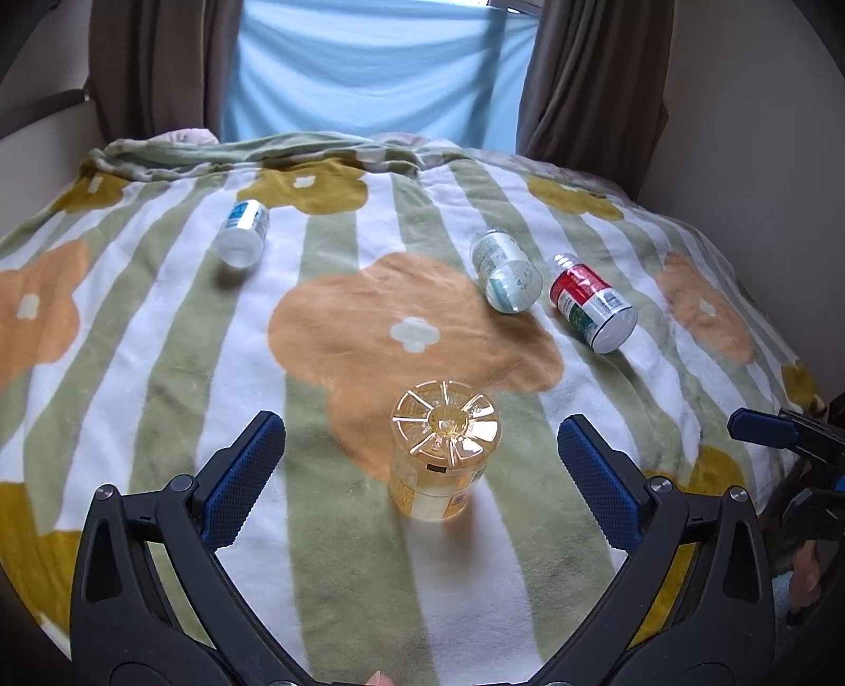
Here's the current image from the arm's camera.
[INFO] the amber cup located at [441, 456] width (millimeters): 50
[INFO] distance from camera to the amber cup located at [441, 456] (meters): 0.146
